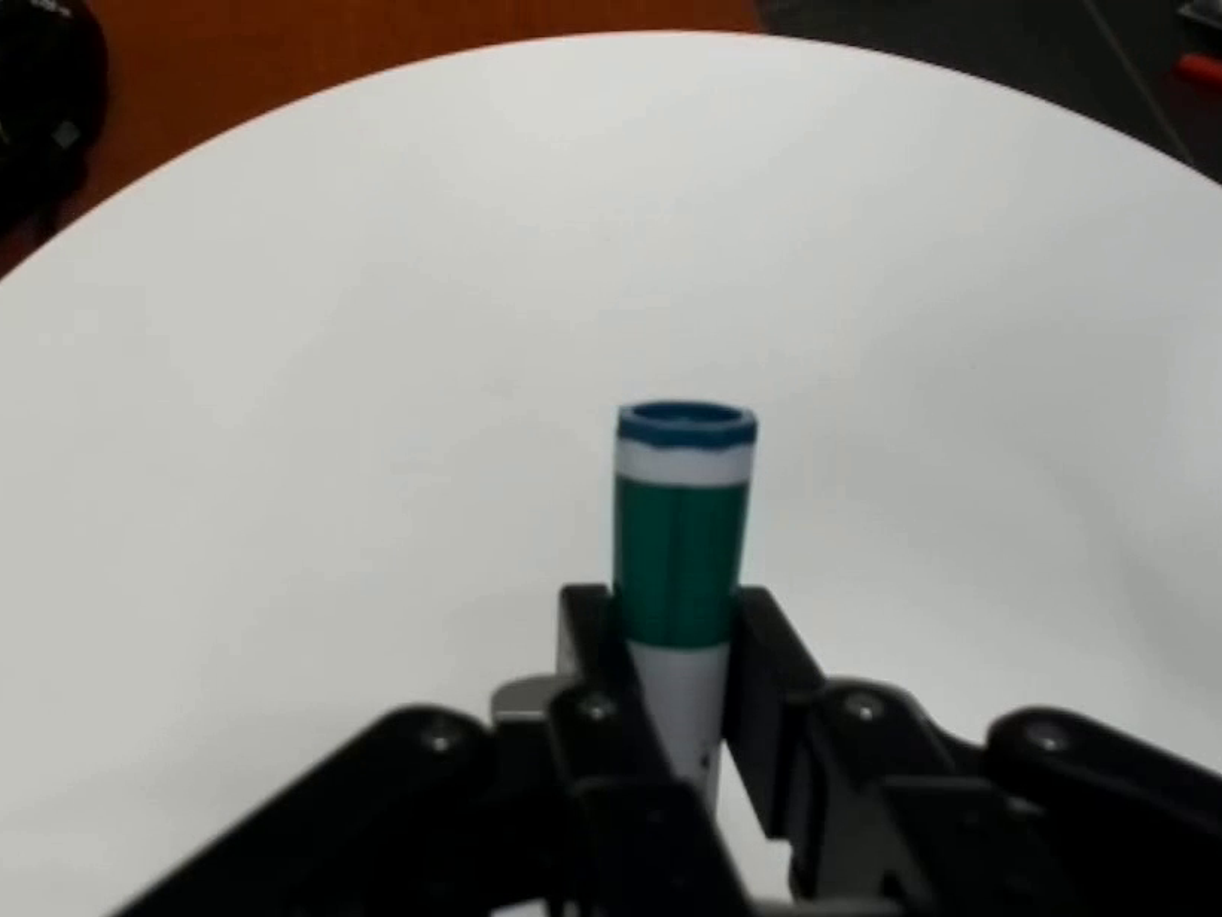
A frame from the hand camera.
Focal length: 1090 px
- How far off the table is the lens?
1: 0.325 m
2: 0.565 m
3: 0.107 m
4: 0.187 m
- 1
